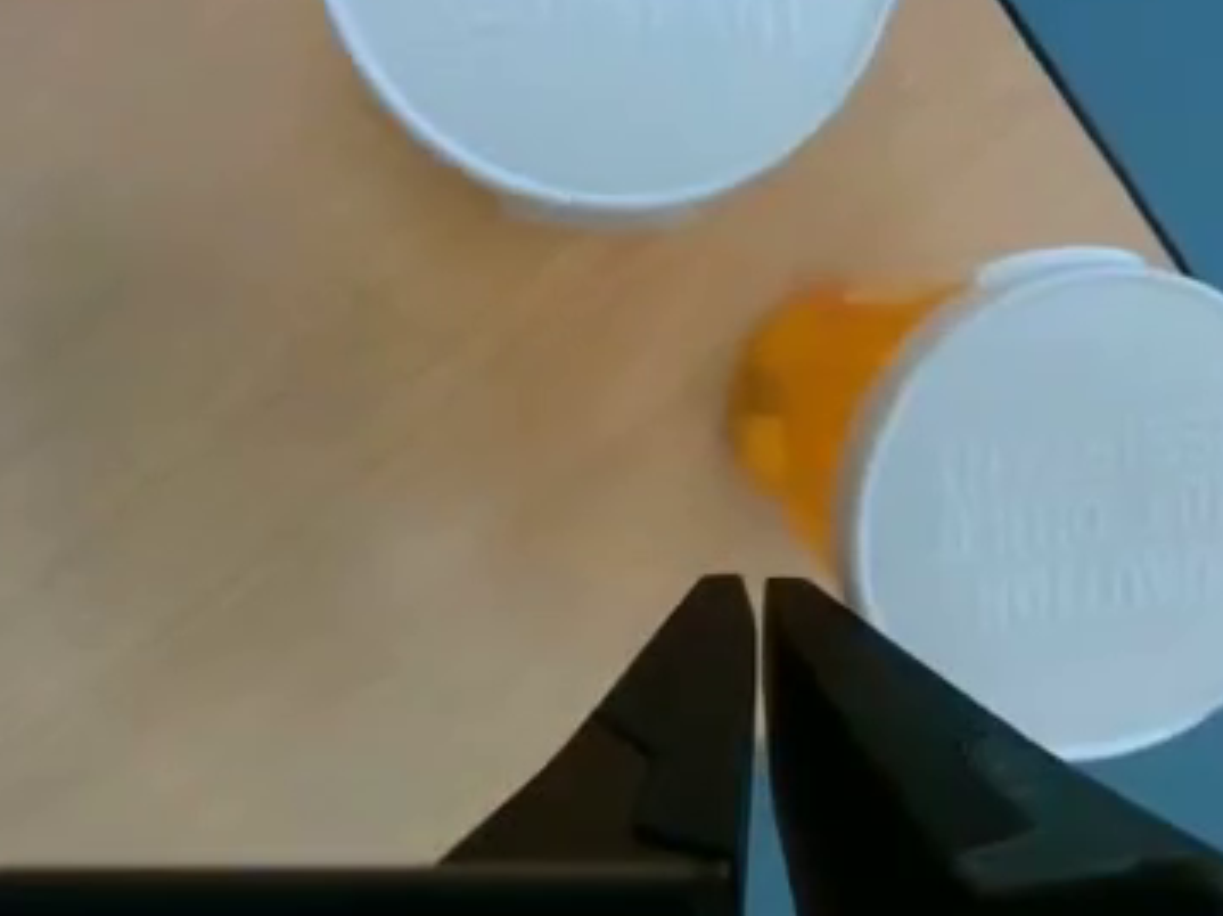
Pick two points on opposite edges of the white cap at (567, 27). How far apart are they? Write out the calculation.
Real span ≈ 4.2 cm
Edge pixels: (336, 27), (883, 27)
Span in the image = 883 - 336 = 547 px
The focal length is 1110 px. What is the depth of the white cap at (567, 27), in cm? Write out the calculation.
Depth = focal length * real span / span in the image = 1110 * 4.2 / 547 = 8.5 cm
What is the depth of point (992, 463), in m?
0.094
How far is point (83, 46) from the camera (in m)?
0.137
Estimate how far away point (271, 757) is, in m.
0.157
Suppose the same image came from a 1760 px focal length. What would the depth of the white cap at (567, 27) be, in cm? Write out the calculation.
Depth = focal length * real span / span in the image = 1760 * 4.2 / 547 = 13.5 cm
